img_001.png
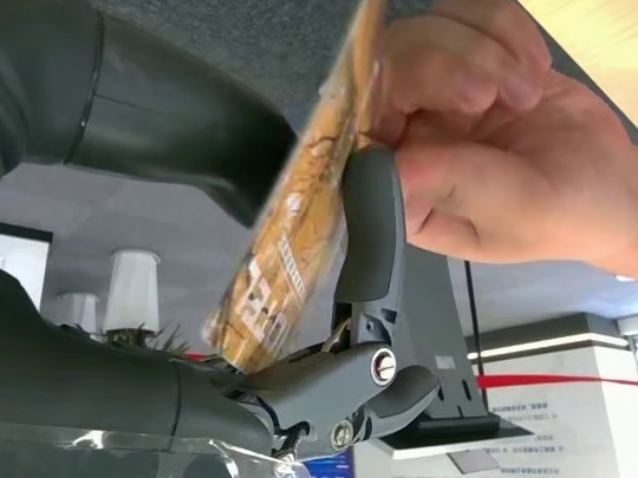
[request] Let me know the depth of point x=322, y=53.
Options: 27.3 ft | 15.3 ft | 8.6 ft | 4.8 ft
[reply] 4.8 ft
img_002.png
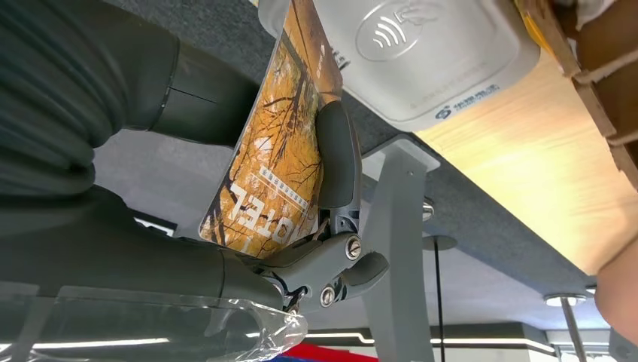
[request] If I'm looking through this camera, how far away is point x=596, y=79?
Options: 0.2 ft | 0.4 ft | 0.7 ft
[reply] 0.4 ft
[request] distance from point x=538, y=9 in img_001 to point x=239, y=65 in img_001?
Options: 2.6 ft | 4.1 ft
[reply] 4.1 ft
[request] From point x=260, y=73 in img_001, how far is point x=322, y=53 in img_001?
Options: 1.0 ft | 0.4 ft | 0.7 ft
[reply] 0.7 ft
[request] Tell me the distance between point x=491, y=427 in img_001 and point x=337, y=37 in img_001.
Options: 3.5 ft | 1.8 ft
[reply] 3.5 ft
